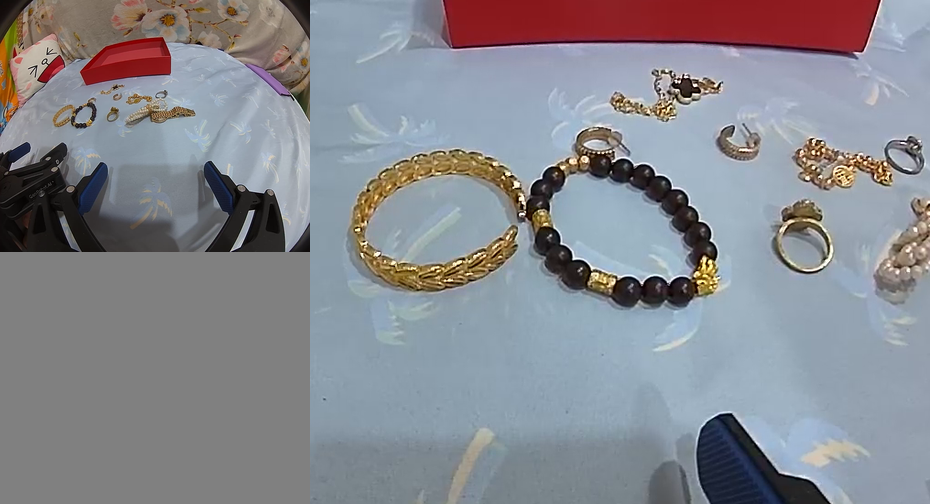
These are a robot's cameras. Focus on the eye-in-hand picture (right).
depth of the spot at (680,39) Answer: 285 mm.
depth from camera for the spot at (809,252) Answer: 190 mm.
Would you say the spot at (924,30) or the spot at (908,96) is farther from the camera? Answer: The spot at (924,30).
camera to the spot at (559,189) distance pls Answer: 196 mm.
